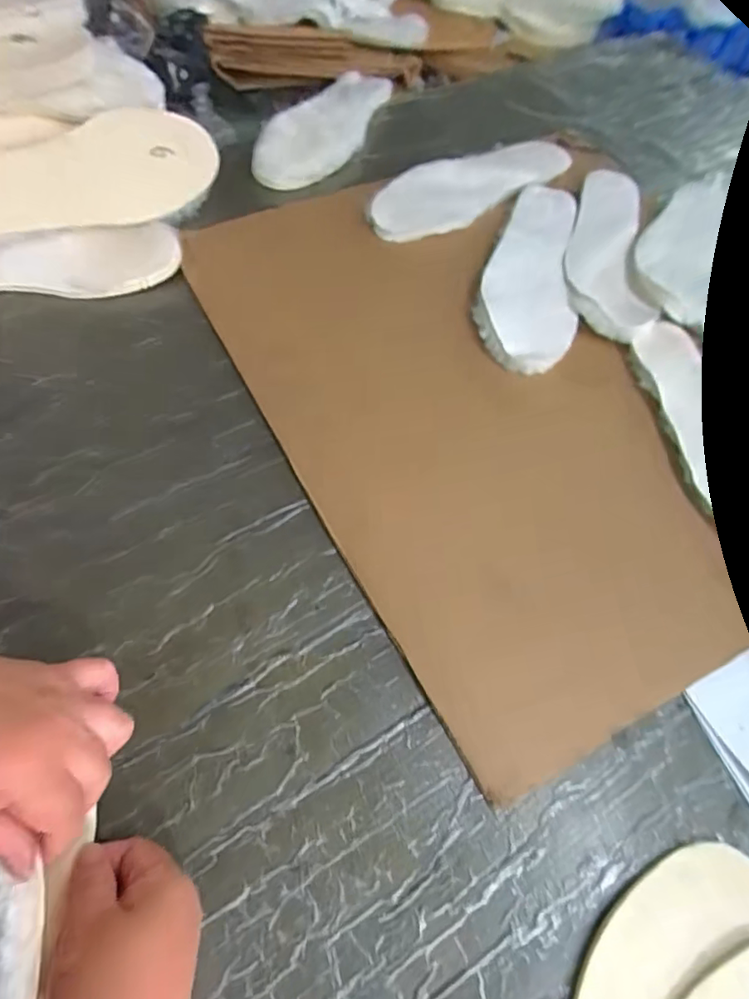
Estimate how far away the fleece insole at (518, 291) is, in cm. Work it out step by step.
Opposite edges: (528, 186), (527, 375)
True size ≈ 19.4 cm
Apparent size = √((528 − 527)² + (375 − 186)²) = 189 px
Focal length ≈ 560 px
Distance from the camera = focal length × true size / apparent size = 560 × 19.4 / 189 = 57.5 cm
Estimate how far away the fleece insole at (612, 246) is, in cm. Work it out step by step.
Opposite edges: (592, 172), (620, 344)
True size ≈ 18.4 cm
Apparent size = √((620 − 592)² + (344 − 172)²) = 174 px
Distance from the camera = focal length × true size / apparent size = 560 × 18.4 / 174 = 59.2 cm
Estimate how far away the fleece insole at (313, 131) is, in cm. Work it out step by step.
Opposite edges: (251, 171), (392, 89)
True size ≈ 19.5 cm
Apparent size = √((392 − 251)² + (171 − 89)²) = 163 px
Distance from the camera = focal length × true size / apparent size = 560 × 19.5 / 163 = 67.0 cm
